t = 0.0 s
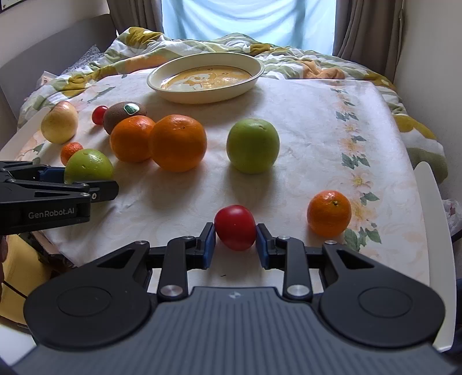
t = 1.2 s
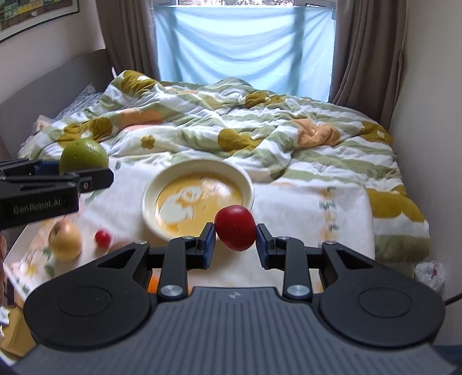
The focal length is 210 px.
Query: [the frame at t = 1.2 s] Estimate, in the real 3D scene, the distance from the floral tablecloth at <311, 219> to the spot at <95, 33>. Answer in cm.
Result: About 190.7 centimetres.
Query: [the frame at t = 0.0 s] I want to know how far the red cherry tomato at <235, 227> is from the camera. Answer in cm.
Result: About 12.7 centimetres.
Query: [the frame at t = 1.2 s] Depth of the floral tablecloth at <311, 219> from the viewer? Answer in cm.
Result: About 35.2 centimetres.
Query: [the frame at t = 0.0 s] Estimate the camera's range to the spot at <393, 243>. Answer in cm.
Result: About 14.1 centimetres.
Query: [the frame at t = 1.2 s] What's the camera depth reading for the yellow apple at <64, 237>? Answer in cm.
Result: About 26.1 centimetres.
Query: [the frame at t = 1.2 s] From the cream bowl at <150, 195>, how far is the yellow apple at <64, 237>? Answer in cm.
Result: About 17.8 centimetres.
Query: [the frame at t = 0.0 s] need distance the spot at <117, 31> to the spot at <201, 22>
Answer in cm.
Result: About 71.4 centimetres.
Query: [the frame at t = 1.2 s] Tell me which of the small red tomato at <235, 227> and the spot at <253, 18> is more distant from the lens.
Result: The spot at <253, 18>.
